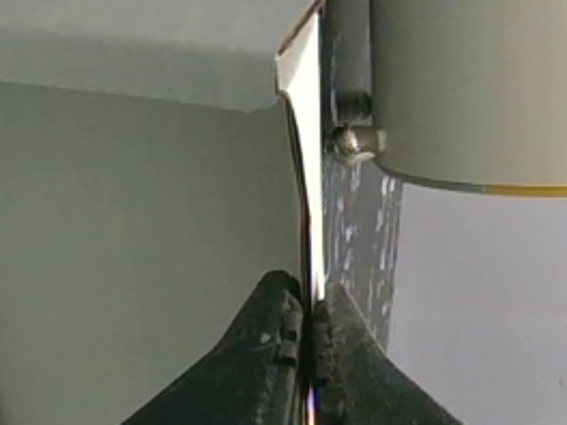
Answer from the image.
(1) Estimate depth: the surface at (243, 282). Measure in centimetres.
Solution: about 16.0 centimetres
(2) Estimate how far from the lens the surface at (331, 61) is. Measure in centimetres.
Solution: about 57.1 centimetres
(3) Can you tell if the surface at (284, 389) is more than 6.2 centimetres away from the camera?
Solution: yes
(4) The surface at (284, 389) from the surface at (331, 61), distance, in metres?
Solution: about 0.487 metres
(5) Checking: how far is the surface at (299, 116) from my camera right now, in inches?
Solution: about 5.2 inches
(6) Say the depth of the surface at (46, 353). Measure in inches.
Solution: about 7.4 inches
